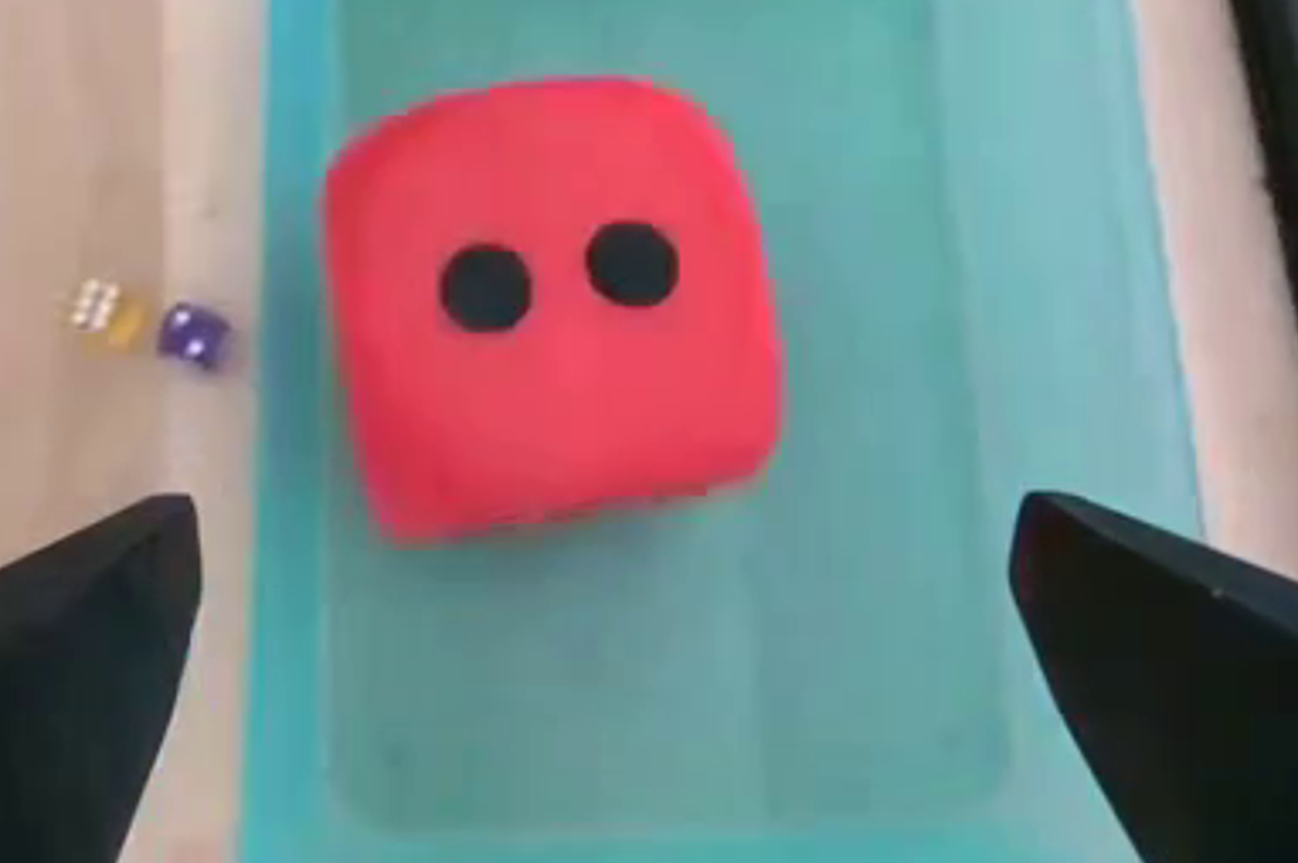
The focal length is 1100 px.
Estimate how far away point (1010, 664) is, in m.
0.27
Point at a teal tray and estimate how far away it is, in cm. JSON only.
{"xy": [1034, 246], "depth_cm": 29.7}
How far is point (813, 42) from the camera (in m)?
0.30
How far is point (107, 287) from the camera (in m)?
0.27
